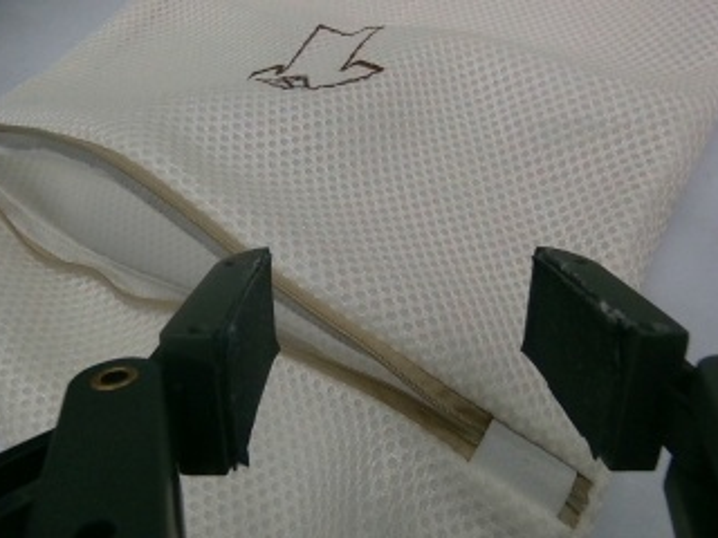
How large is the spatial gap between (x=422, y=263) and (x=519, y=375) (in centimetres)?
4.3

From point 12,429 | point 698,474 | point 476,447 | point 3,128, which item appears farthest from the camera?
point 3,128

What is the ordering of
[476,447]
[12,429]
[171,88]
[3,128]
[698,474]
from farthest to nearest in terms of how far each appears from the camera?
1. [171,88]
2. [3,128]
3. [12,429]
4. [476,447]
5. [698,474]

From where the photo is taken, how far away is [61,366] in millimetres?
159

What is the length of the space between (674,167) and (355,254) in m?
0.11

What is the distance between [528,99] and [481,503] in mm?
134

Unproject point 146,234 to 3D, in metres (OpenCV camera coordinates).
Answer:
(-0.076, -0.012, 0.176)

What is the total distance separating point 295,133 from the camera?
168 mm

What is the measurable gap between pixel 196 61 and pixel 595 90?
177 mm

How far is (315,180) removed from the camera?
16.3cm

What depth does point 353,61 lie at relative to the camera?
0.626ft

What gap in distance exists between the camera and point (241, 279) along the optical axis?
89 mm

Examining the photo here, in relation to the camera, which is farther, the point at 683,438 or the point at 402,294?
the point at 402,294

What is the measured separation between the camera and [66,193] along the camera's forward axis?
0.19 m

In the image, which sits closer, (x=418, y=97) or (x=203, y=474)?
(x=203, y=474)

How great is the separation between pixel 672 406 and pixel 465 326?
68 mm

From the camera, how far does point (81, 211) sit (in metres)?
0.19

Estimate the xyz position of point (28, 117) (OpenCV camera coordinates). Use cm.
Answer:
(-11.9, -5.4, 17.7)

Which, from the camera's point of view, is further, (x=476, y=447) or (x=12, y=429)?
(x=12, y=429)

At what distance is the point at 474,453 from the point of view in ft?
0.41

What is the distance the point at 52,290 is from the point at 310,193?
0.337 feet

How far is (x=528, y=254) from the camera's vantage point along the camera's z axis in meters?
0.15

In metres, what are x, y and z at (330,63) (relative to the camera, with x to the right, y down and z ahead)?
(-0.011, -0.082, 0.194)
